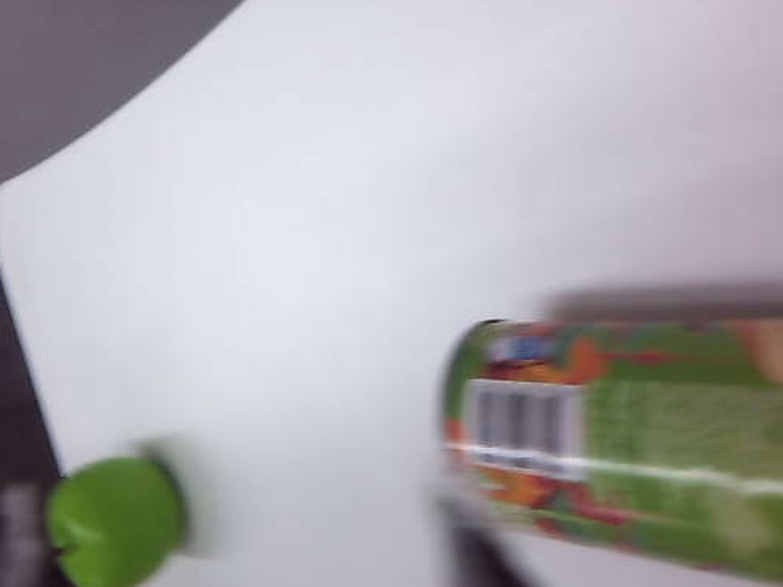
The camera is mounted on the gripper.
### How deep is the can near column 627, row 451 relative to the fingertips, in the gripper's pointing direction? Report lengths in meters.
0.067 m

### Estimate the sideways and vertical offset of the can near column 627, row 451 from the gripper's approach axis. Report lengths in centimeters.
9.3 cm to the right and 6.1 cm down

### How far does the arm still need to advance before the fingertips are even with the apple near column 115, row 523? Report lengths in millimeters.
209 mm

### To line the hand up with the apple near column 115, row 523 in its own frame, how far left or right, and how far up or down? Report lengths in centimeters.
9.3 cm to the left and 28.6 cm down

